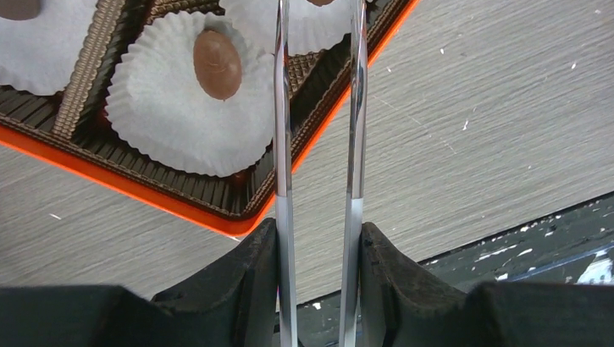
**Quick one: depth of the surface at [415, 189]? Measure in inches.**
approximately 10.9in

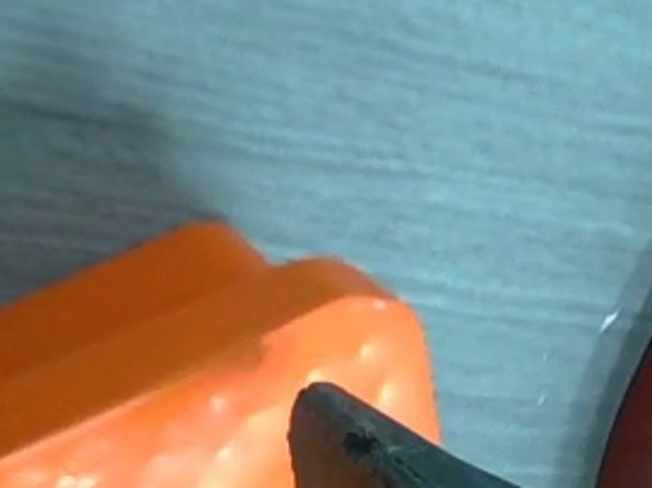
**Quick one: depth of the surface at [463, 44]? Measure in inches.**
approximately 9.4in

